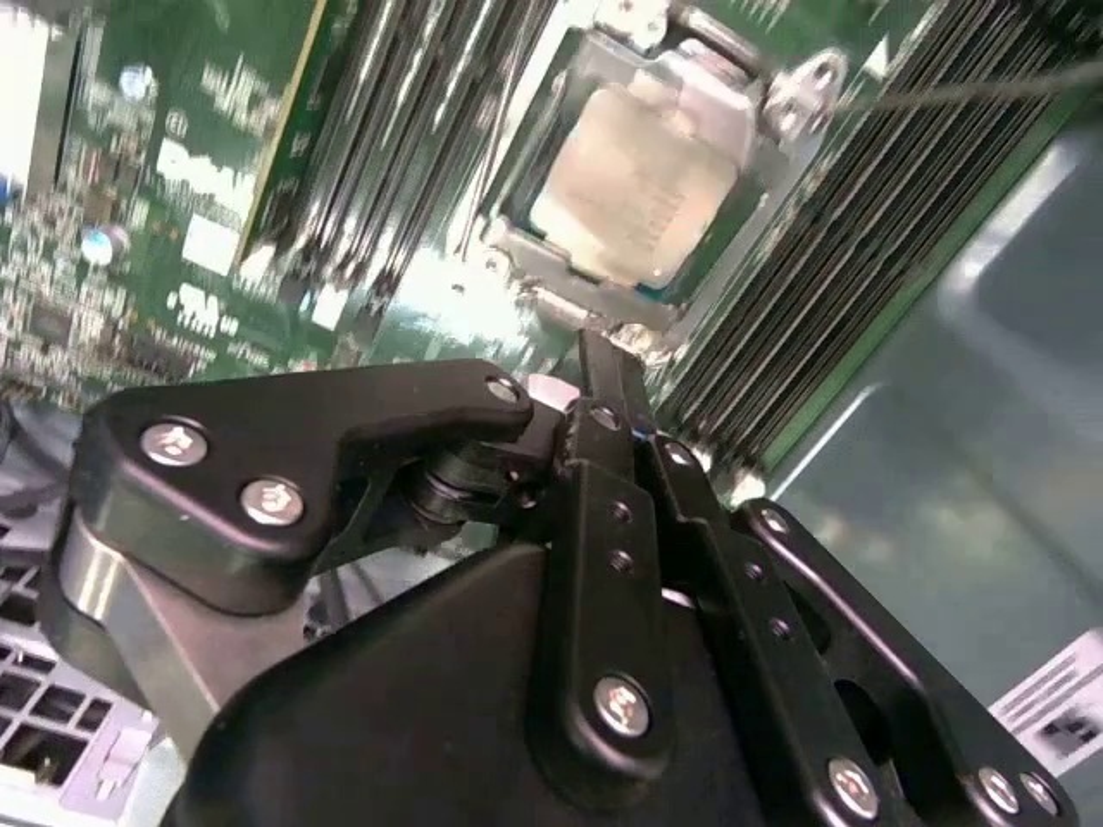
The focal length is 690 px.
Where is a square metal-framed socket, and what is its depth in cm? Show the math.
Position in the image: (660, 145)
Opposite edges: (511, 106), (769, 217)
Span in the image = √((769 - 511)² + (217 - 106)²) = 281 px
True span ≈ 7.4 cm
Depth = focal length · true span / span in the image = 690 · 7.4 / 281 = 18.2 cm
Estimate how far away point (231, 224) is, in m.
0.188
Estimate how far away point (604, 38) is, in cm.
16.1
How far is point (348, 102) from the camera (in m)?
0.170
